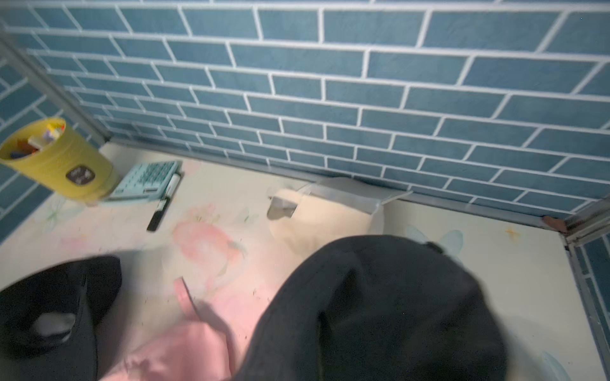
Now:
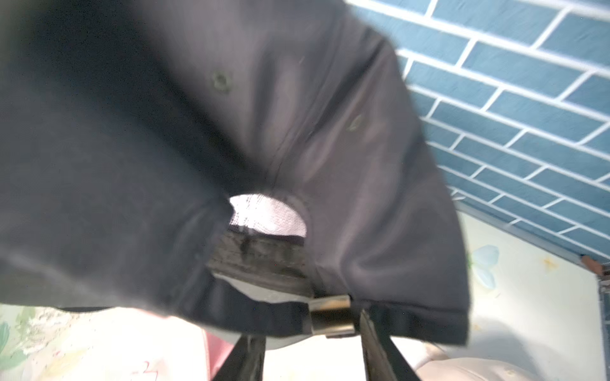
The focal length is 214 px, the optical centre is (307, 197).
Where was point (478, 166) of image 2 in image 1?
[419, 158]
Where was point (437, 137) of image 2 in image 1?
[374, 141]
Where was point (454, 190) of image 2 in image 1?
[409, 185]
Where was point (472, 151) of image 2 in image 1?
[408, 146]
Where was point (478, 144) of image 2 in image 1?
[410, 139]
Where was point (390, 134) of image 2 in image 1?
moved
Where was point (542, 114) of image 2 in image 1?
[451, 101]
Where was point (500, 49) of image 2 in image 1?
[393, 54]
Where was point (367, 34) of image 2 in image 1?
moved
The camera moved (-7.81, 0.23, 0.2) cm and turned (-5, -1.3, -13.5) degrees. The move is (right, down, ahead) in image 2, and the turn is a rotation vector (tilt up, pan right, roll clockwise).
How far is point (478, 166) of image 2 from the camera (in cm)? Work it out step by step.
In image 1: (419, 158)
Lens distortion: small
Without the rotation = (419, 158) rotated by (5, 1.3, 13.5) degrees = (435, 167)
Parallax in x = 435 − 478 = -43 px
Pixels from centre = 435 − 307 = 128 px
Depth = (focal length × move right − pixels from centre × move ahead) / parallax = (214 × (-7.81) − 128 × 0.2) / (-43) = (-1671.34 − 25.6) / (-43) = -1696.94 / (-43) = 39.5 cm
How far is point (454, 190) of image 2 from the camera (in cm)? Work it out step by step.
In image 1: (409, 185)
Lens distortion: small
Without the rotation = (409, 185) rotated by (5, 1.3, 13.5) degrees = (418, 191)
Parallax in x = 418 − 454 = -36 px
Pixels from centre = 418 − 307 = 111 px
Depth = (focal length × move right − pixels from centre × move ahead) / parallax = (214 × (-7.81) − 111 × 0.2) / (-36) = (-1671.34 − 22.2) / (-36) = -1693.54 / (-36) = 47.0 cm
